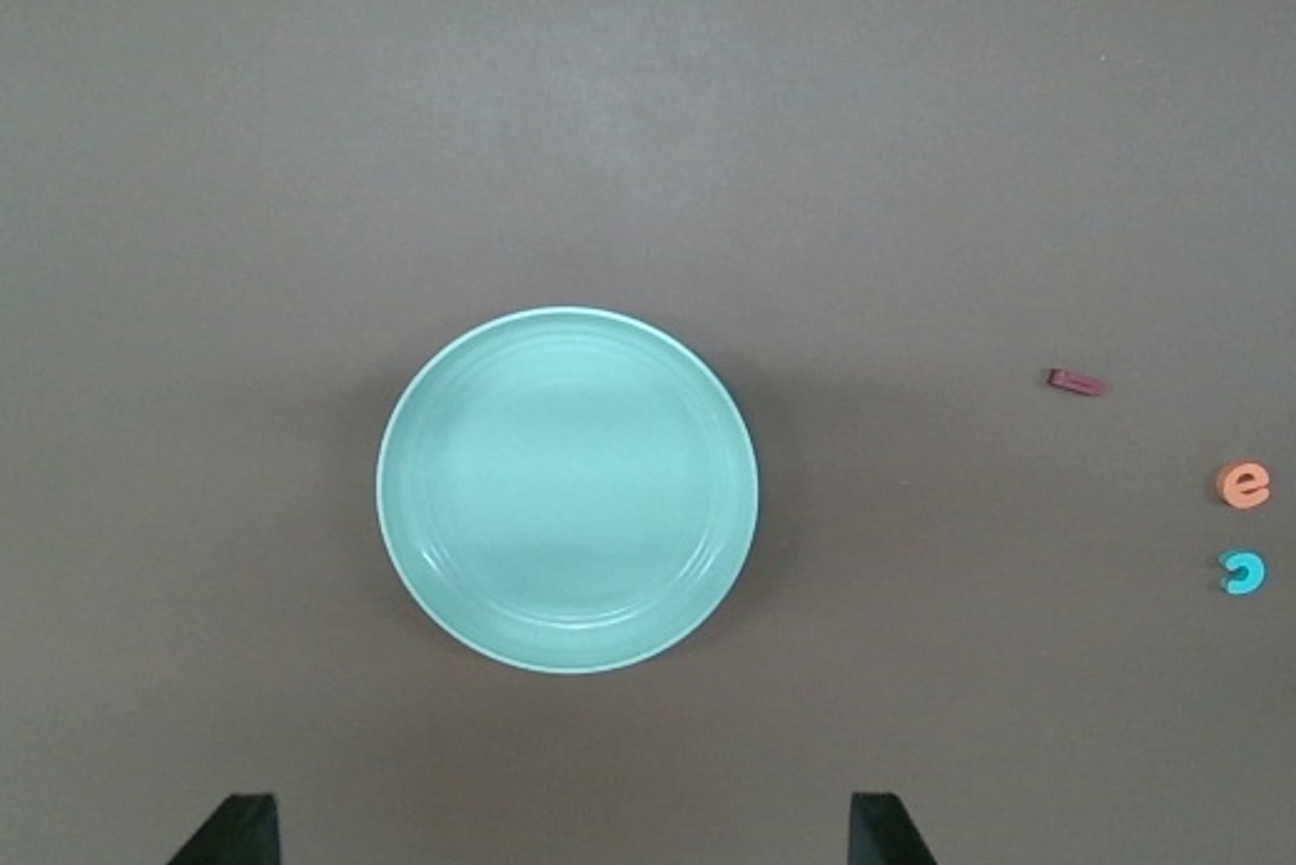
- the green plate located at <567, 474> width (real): 0.20 m
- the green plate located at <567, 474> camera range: 0.52 m
